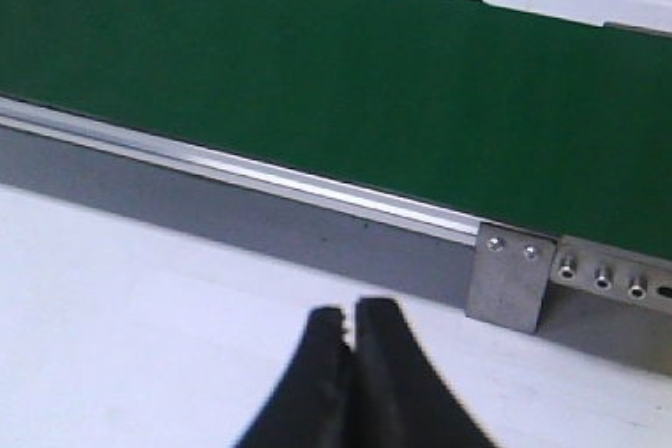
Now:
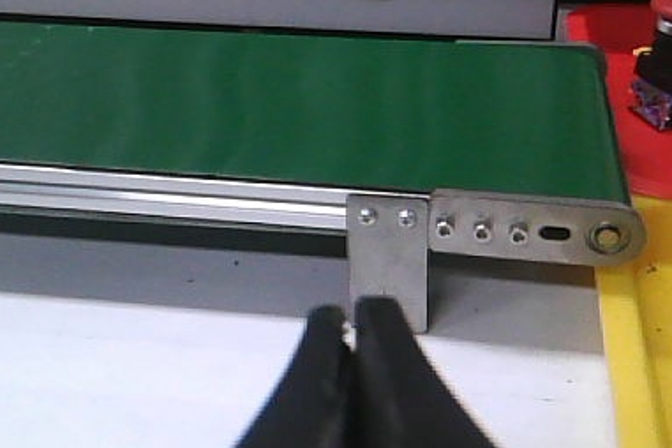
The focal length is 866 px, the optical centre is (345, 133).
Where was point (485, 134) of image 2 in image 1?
[621, 166]
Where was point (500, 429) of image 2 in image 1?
[588, 447]
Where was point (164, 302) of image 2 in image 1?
[301, 260]
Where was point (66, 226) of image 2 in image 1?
hidden
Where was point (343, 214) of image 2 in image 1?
[472, 234]
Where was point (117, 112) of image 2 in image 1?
[270, 85]
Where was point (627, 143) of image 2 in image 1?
out of view
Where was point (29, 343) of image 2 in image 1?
[185, 286]
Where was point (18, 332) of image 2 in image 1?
[176, 273]
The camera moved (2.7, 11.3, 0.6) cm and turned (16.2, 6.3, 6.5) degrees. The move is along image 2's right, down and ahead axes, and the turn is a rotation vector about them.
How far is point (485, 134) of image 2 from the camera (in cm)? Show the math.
In image 1: (621, 166)
Lens distortion: small
Corrected for the turn = (621, 166) rotated by (-16.2, -6.3, -6.5) degrees = (545, 388)
Disparity in y = 388 - 134 = 254 px
Pixels from centre = 388 - 133 = 255 px
Depth = (focal length · move down - pixels from centre · move ahead) / disparity = (866 · 11.3 - 255 · 0.6) / 254 = (9785.8 - 153) / 254 = 9632.8 / 254 = 37.9 cm
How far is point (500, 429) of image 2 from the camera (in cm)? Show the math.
In image 1: (588, 447)
Lens distortion: small
Corrected for the turn = (588, 447) rotated by (-16.2, -6.3, -6.5) degrees = (570, 719)
Disparity in y = 719 - 429 = 290 px
Pixels from centre = 719 - 133 = 586 px
Depth = (focal length · move down - pixels from centre · move ahead) / disparity = (866 · 11.3 - 586 · 0.6) / 290 = (9785.8 - 351.6) / 290 = 9434.2 / 290 = 32.5 cm
